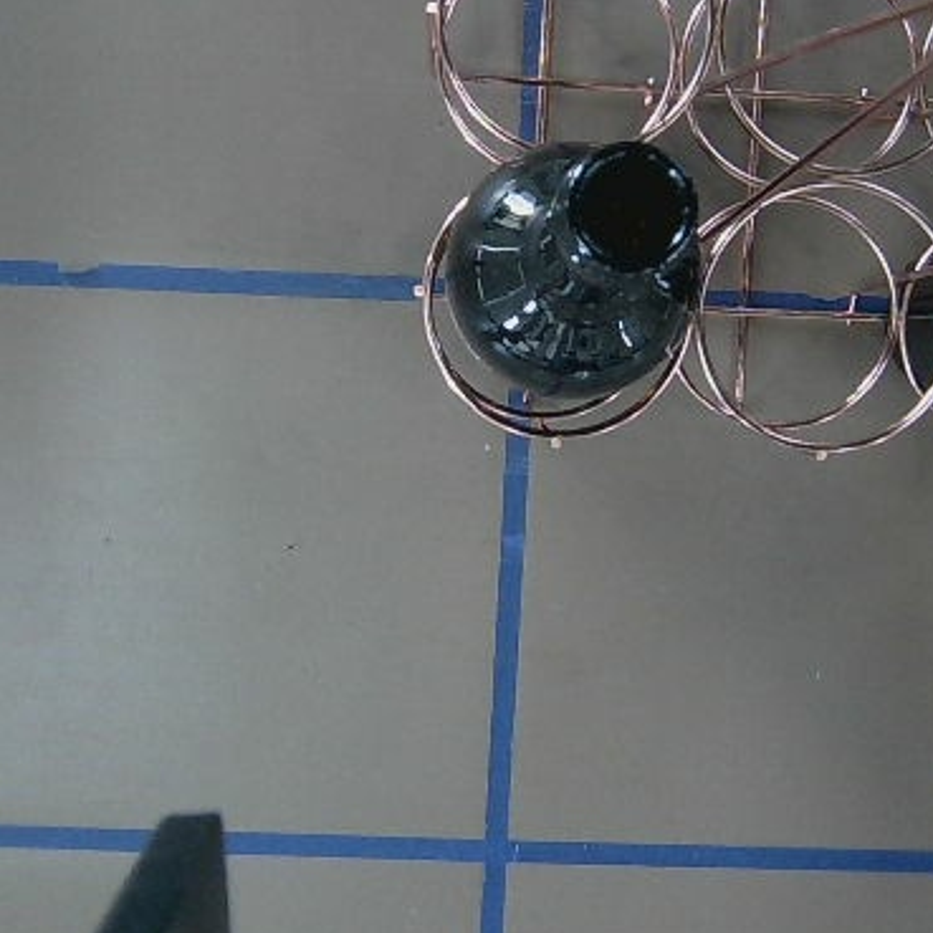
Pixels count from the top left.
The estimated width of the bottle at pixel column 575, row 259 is 7.0 centimetres.
